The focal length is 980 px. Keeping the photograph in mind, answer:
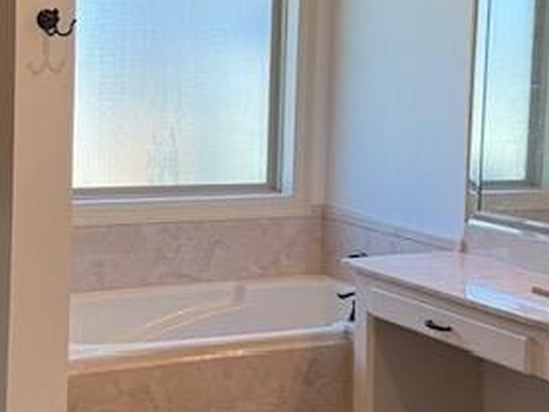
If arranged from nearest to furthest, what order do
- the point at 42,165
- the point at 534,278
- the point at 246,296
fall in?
the point at 42,165 < the point at 534,278 < the point at 246,296

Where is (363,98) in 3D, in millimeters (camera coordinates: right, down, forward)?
(345, -423, 3852)

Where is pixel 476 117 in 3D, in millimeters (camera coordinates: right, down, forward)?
(677, -301, 3370)

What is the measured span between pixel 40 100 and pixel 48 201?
253mm

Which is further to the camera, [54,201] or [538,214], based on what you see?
[538,214]

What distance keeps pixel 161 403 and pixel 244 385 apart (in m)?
0.28

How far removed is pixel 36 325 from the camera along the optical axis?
2.43 m

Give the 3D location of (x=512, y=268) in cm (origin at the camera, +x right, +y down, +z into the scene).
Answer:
(74, 19, 321)

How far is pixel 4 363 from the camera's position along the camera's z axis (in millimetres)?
2422

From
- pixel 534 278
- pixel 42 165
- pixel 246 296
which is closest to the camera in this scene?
pixel 42 165

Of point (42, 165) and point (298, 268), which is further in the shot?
point (298, 268)

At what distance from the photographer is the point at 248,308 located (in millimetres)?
3845

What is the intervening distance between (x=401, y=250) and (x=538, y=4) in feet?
3.39

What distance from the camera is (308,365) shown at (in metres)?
3.14

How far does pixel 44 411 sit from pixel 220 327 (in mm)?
1336

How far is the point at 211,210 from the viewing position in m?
3.82

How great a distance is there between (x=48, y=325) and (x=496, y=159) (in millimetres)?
1623

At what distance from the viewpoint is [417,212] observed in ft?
11.9

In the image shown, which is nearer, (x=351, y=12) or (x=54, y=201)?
(x=54, y=201)

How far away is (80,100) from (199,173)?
1.95ft

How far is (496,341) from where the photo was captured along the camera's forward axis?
8.98 ft

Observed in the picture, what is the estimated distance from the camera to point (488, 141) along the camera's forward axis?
3.34 metres

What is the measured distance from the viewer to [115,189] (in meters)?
3.70
